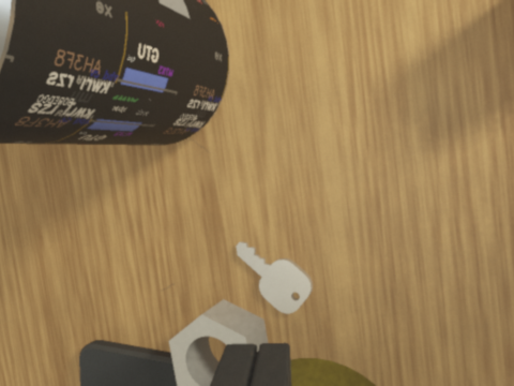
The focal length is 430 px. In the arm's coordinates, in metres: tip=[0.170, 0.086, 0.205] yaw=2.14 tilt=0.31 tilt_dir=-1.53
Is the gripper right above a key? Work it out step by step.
Key: at (278, 279)
Where the gripper would land: (357, 249)
Error right in the image ≈ -0.036 m
Error up in the image ≈ -0.015 m
Image right, in the arm's axes = (cos(yaw), sin(yaw)) = (cos(2.14), sin(2.14)) = (-0.539, 0.842)
Image up, in the arm's axes = (-sin(yaw), cos(yaw)) = (-0.842, -0.539)
Move = error right × image right + error up × image up = -0.036 × (-0.539, 0.842) + (-0.015) × (-0.842, -0.539) = (0.032, -0.022) m
Goal = tip + move = (0.170, 0.086) + (0.032, -0.022) = (0.202, 0.064) m
Distance to move = √(0.032² + (-0.022)²) = 0.039 m
Lined up (within 0.02 m)? 0.039 ≥ 0.02, so no
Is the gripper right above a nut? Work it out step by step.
Nut: at (198, 352)
Where the gripper would land: (357, 249)
Error right in the image ≈ -0.075 m
Error up in the image ≈ -0.051 m
Image right, in the arm's axes = (cos(yaw), sin(yaw)) = (cos(2.14), sin(2.14)) = (-0.539, 0.842)
Image up, in the arm's axes = (-sin(yaw), cos(yaw)) = (-0.842, -0.539)
Move = error right × image right + error up × image up = -0.075 × (-0.539, 0.842) + (-0.051) × (-0.842, -0.539) = (0.083, -0.036) m
Goal = tip + move = (0.170, 0.086) + (0.083, -0.036) = (0.253, 0.050) m
Distance to move = √(0.083² + (-0.036)²) = 0.090 m
Lined up (within 0.02 m)? 0.090 ≥ 0.02, so no
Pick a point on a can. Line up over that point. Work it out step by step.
Can: at (96, 71)
Where the gripper would land: (357, 249)
Error right in the image ≈ -0.060 m
Error up in the image ≈ 0.067 m
Image right, in the arm's axes = (cos(yaw), sin(yaw)) = (cos(2.14), sin(2.14)) = (-0.539, 0.842)
Image up, in the arm's axes = (-sin(yaw), cos(yaw)) = (-0.842, -0.539)
Move = error right × image right + error up × image up = -0.060 × (-0.539, 0.842) + 0.067 × (-0.842, -0.539) = (-0.024, -0.087) m
Goal = tip + move = (0.170, 0.086) + (-0.024, -0.087) = (0.146, -0.001) m
Distance to move = √((-0.024)² + (-0.087)²) = 0.090 m
Lined up already (within 0.02 m)? 0.090 ≥ 0.02, so no
